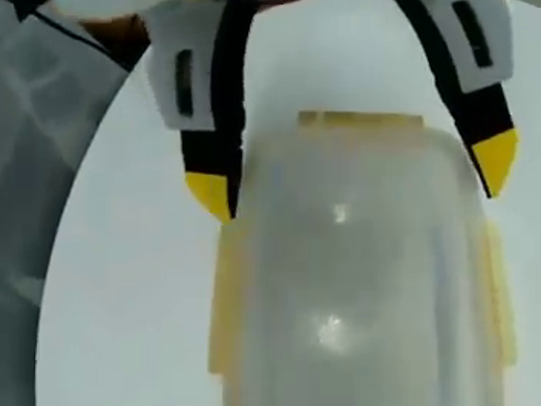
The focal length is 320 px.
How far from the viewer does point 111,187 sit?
26.2cm

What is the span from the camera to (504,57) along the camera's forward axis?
0.08 metres

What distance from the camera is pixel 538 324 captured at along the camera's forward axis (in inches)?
5.57

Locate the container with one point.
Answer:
(357, 330)

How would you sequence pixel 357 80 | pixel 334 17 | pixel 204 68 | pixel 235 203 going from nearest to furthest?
pixel 204 68 < pixel 235 203 < pixel 357 80 < pixel 334 17

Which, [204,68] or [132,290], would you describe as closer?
[204,68]

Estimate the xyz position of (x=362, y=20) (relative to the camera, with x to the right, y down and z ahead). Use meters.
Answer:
(0.090, -0.221, 0.328)

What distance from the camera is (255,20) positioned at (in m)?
0.36

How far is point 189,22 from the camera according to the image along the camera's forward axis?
9.4 cm

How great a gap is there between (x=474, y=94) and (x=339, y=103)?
171mm

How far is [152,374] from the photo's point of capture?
0.18 meters

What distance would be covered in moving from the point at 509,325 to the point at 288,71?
10.99 inches

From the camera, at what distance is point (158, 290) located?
0.676 ft

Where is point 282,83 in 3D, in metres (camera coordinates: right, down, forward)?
(0.006, -0.109, 0.281)

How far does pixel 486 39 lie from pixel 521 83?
0.27 metres

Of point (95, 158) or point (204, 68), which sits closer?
point (204, 68)

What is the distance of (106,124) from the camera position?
31.2cm

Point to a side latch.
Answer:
(229,307)

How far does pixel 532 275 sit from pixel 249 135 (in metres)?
0.23
